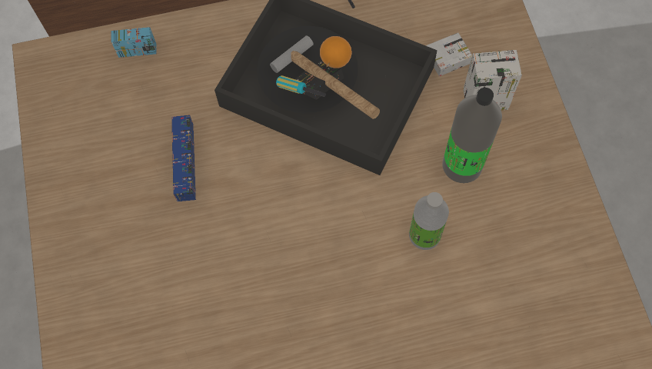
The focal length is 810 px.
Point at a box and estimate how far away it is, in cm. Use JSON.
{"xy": [134, 42], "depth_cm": 185.3}
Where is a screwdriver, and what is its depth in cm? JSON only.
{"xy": [295, 86], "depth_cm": 177.8}
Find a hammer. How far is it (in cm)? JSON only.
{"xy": [322, 74], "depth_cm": 179.6}
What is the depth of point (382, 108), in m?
1.835
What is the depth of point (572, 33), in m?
3.017
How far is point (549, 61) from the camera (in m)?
2.972
